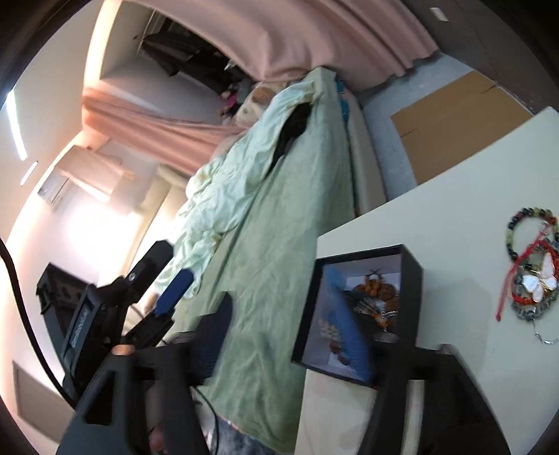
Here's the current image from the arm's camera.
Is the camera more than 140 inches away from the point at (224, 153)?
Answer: no
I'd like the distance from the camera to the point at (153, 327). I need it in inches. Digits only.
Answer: 7.1
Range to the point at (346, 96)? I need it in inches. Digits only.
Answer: 38.0
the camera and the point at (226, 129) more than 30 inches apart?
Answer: yes
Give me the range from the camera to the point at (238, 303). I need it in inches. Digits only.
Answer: 18.0
